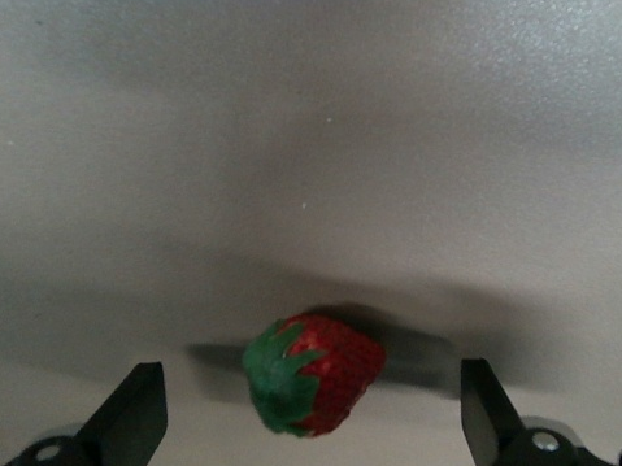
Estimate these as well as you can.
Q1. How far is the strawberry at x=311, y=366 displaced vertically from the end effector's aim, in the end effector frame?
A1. up: 0.7 inches

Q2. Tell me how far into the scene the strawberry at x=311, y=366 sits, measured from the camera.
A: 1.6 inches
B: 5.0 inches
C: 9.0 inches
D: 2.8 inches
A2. B: 5.0 inches

